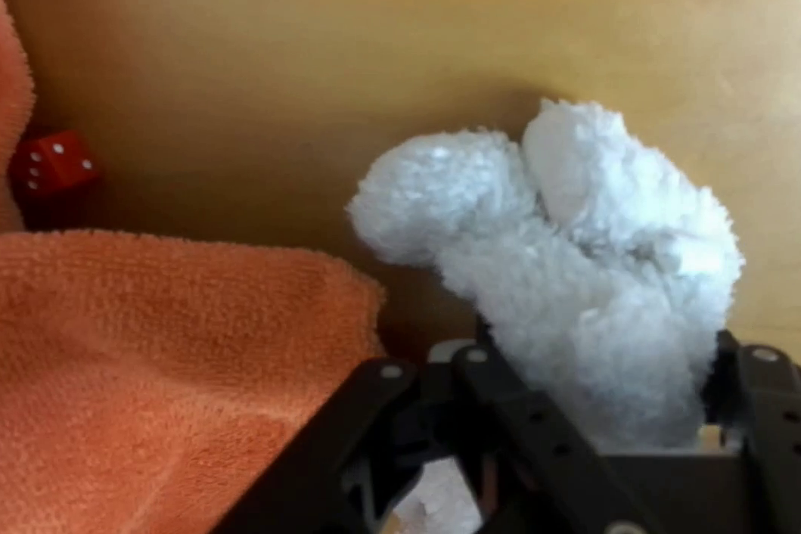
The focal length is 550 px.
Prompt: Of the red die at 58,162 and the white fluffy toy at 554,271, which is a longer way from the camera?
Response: The red die, by depth.

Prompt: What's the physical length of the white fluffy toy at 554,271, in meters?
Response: About 0.089 meters.

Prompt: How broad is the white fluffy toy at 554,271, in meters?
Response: About 0.063 meters.

